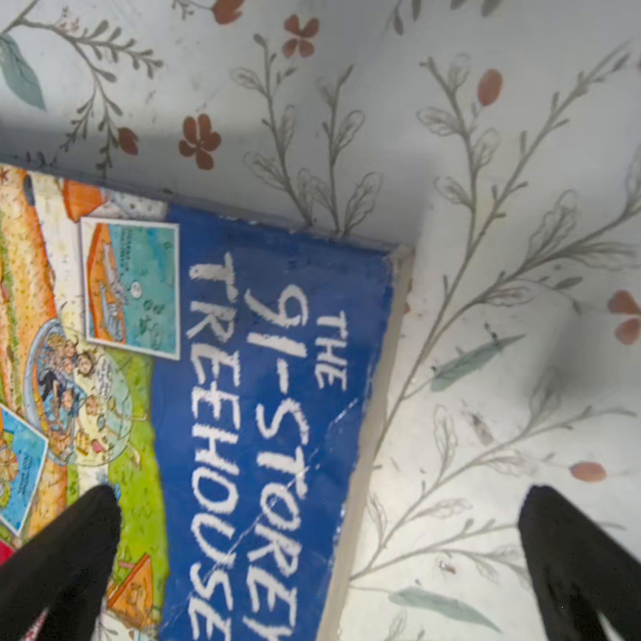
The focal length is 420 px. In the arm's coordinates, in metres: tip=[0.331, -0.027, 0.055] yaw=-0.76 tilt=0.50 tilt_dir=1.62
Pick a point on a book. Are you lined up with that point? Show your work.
Book: pixel (153, 347)
Going straight down, the gripper lands at: (341, 472)
Error right in the image ≈ -0.062 m
Error up in the image ≈ 0.024 m
Image right, in the arm's axes = (cos(yaw), sin(yaw)) = (cos(-0.76), sin(-0.76)) = (0.725, -0.689)
Image up, in the arm's axes = (-sin(yaw), cos(yaw)) = (0.689, 0.725)
Move = error right * image right + error up * image up = -0.062 * (0.725, -0.689) + 0.024 * (0.689, 0.725) = (-0.028, 0.060) m
Goal = tip + move = (0.331, -0.027) + (-0.028, 0.060) = (0.303, 0.033) m
Distance to move = sqrt((-0.028)^2 + 0.060^2) = 0.066 m
Lined up (within 0.02 m)? 0.066 >= 0.02, so no
